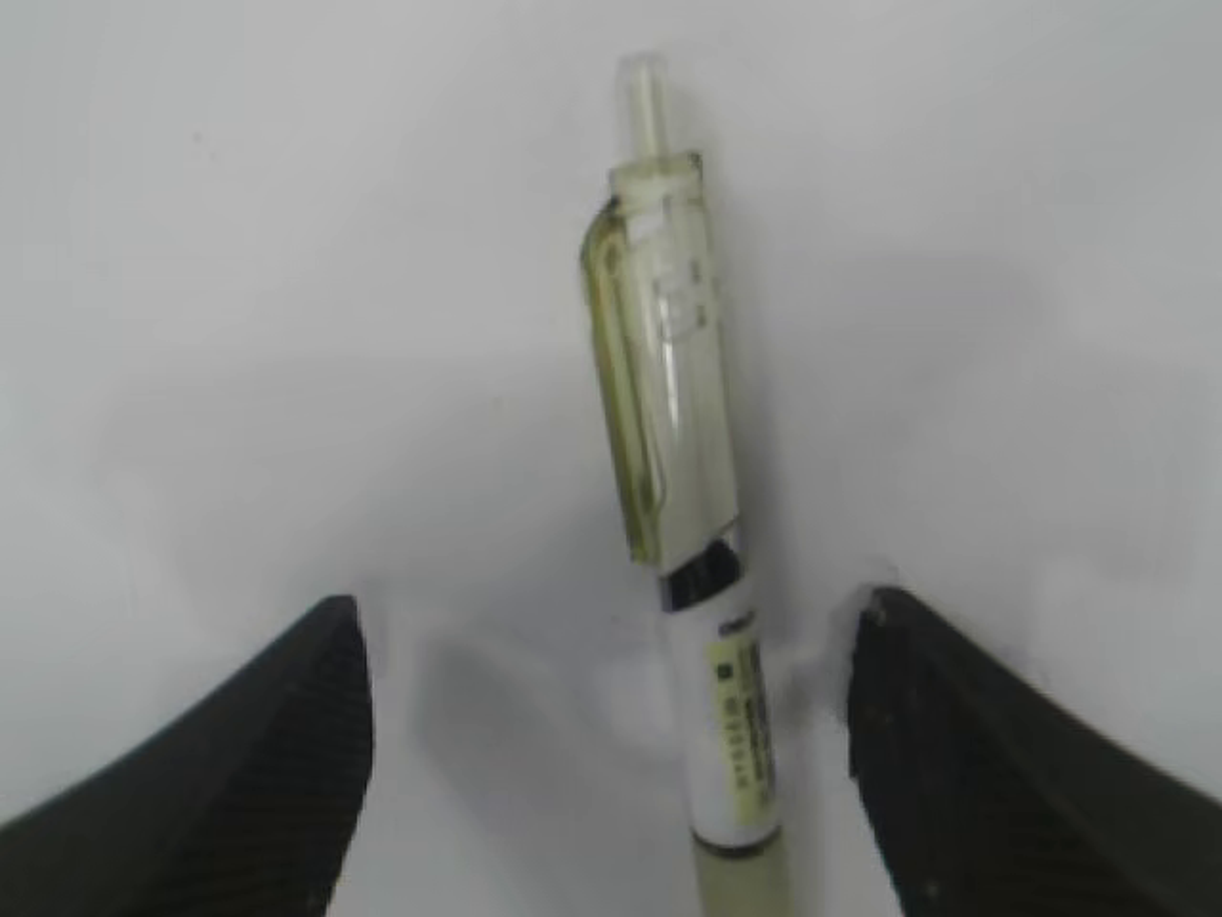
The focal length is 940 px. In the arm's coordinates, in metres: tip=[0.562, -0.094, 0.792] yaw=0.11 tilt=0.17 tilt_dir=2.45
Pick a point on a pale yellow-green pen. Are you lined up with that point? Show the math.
Pale yellow-green pen: pixel (686, 495)
Spot straight below the gripper: (608, 602)
Error right in the image ≈ 0.010 m
Error up in the image ≈ 0.019 m
Image right, in the arm's axes = (cos(yaw), sin(yaw)) = (cos(0.11), sin(0.11)) = (0.994, 0.110)
Image up, in the arm's axes = (-sin(yaw), cos(yaw)) = (-0.110, 0.994)
Move = error right * image right + error up * image up = 0.010 * (0.994, 0.110) + 0.019 * (-0.110, 0.994) = (0.008, 0.020) m
Target = tip + move = (0.562, -0.094) + (0.008, 0.020) = (0.570, -0.074) m
Length of the move = sqrt(0.008^2 + 0.020^2) = 0.022 m
Lined up (within 0.02 m)? 0.022 >= 0.02, so no
